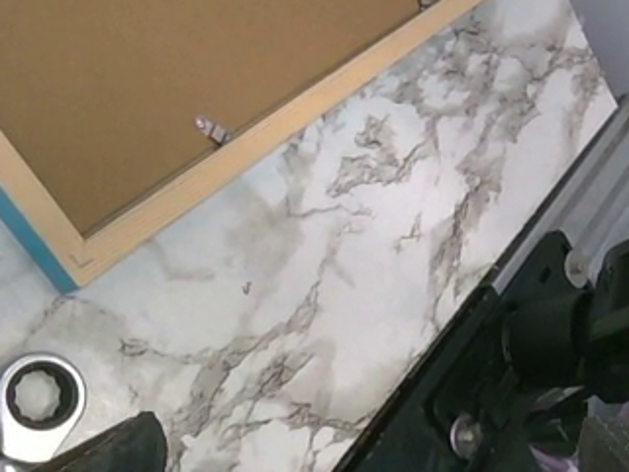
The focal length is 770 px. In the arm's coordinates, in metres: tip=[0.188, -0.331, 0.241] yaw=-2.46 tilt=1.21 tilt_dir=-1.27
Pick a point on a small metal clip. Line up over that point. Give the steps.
Small metal clip: at (214, 132)
Where the gripper would land: (5, 459)
Error right in the picture ≈ 0.079 m
Error up in the picture ≈ 0.160 m
Picture right, in the arm's axes = (cos(yaw), sin(yaw)) = (cos(-2.46), sin(-2.46)) = (-0.777, -0.630)
Picture up, in the arm's axes = (-sin(yaw), cos(yaw)) = (0.630, -0.777)
Move = error right × picture right + error up × picture up = 0.079 × (-0.777, -0.630) + 0.160 × (0.630, -0.777) = (0.039, -0.174) m
Target = tip + move = (0.188, -0.331) + (0.039, -0.174) = (0.227, -0.505) m
Distance to move = √(0.039² + (-0.174)²) = 0.178 m
Lined up before the move (within 0.02 m)? 0.178 ≥ 0.02, so no
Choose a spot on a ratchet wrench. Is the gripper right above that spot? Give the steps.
Ratchet wrench: at (32, 435)
Where the gripper would land: (5, 459)
Error right in the picture ≈ 0.006 m
Error up in the picture ≈ 0.009 m
Picture right, in the arm's axes = (cos(yaw), sin(yaw)) = (cos(-2.46), sin(-2.46)) = (-0.777, -0.630)
Picture up, in the arm's axes = (-sin(yaw), cos(yaw)) = (0.630, -0.777)
Move = error right × picture right + error up × picture up = 0.006 × (-0.777, -0.630) + 0.009 × (0.630, -0.777) = (0.001, -0.011) m
Target = tip + move = (0.188, -0.331) + (0.001, -0.011) = (0.189, -0.342) m
Distance to move = √(0.001² + (-0.011)²) = 0.011 m
Lined up (within 0.02 m)? 0.011 < 0.02, so yes
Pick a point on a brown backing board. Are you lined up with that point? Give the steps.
Brown backing board: at (110, 0)
Where the gripper would land: (5, 459)
Error right in the picture ≈ 0.022 m
Error up in the picture ≈ 0.206 m
Picture right, in the arm's axes = (cos(yaw), sin(yaw)) = (cos(-2.46), sin(-2.46)) = (-0.777, -0.630)
Picture up, in the arm's axes = (-sin(yaw), cos(yaw)) = (0.630, -0.777)
Move = error right × picture right + error up × picture up = 0.022 × (-0.777, -0.630) + 0.206 × (0.630, -0.777) = (0.113, -0.174) m
Target = tip + move = (0.188, -0.331) + (0.113, -0.174) = (0.301, -0.505) m
Distance to move = √(0.113² + (-0.174)²) = 0.207 m
Lined up (within 0.02 m)? 0.207 ≥ 0.02, so no
